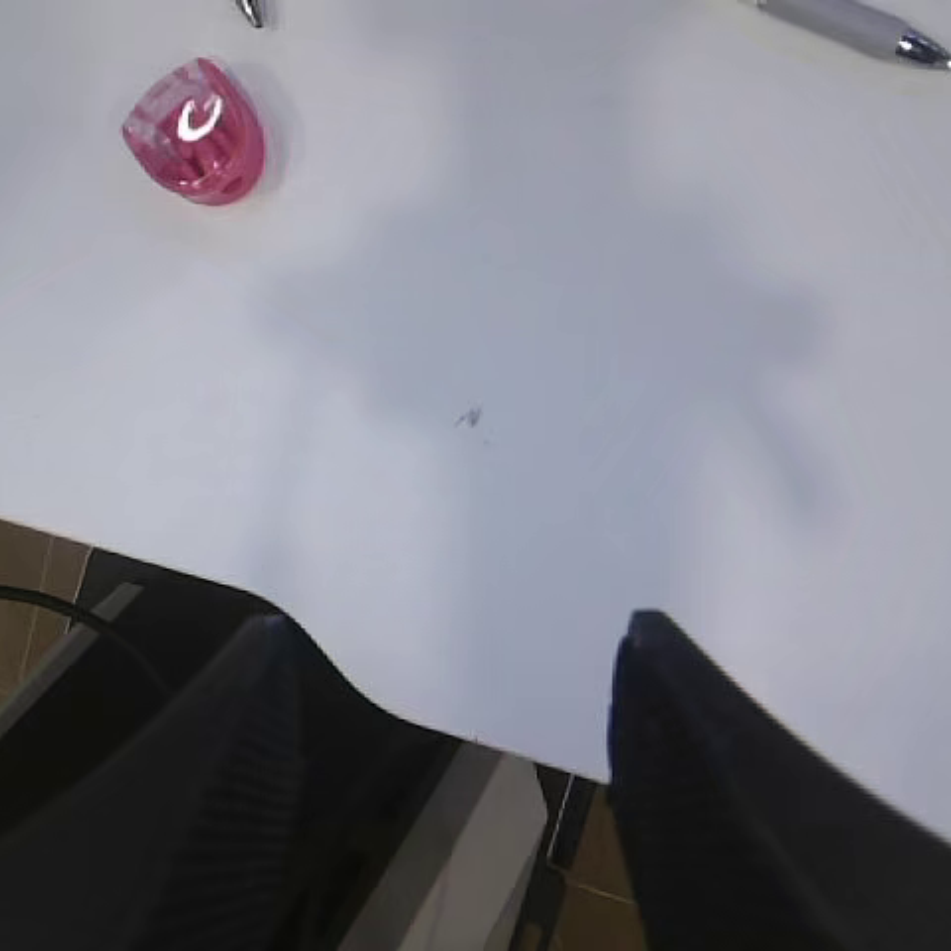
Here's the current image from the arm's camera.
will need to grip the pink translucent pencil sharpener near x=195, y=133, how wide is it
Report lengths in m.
0.042 metres
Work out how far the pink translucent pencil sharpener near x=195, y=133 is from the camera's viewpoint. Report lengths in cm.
29.7 centimetres
